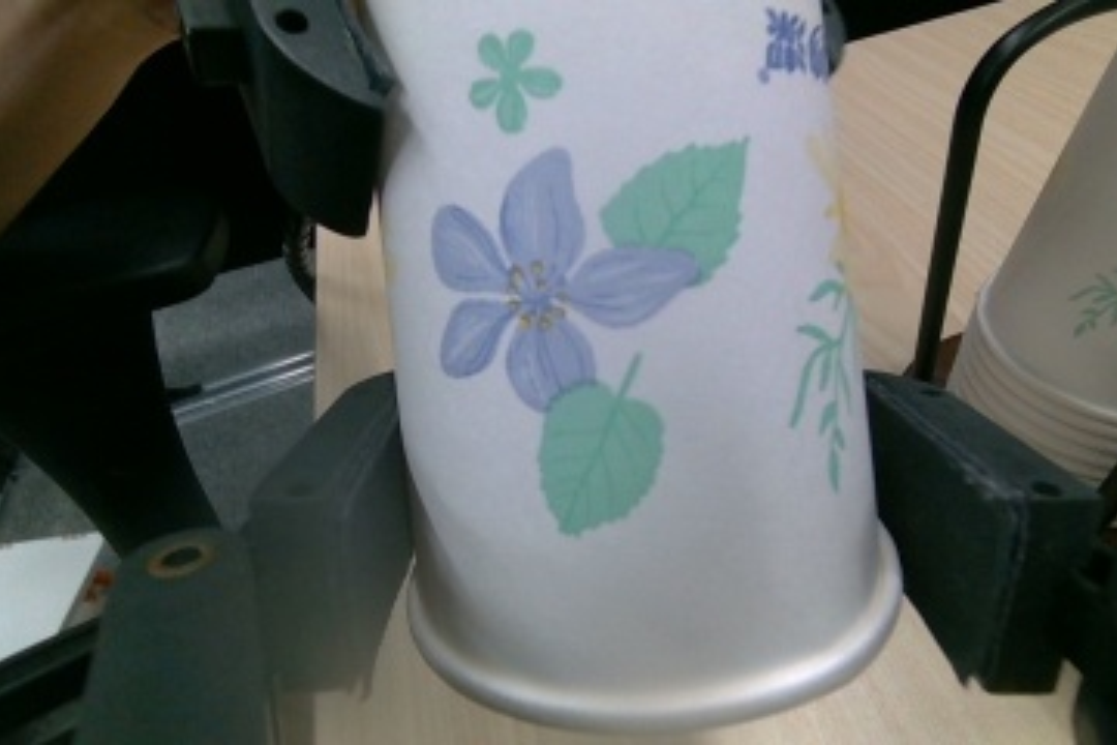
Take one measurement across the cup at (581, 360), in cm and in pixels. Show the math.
Actual size ~ 4.3 cm
Edges: (398, 373), (853, 343)
Size in pixels = sqrt((853 - 398)**2 + (373 - 343)**2) = 456 px
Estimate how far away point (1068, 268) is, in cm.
15.6
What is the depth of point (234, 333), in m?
1.487
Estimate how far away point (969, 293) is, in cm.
27.9
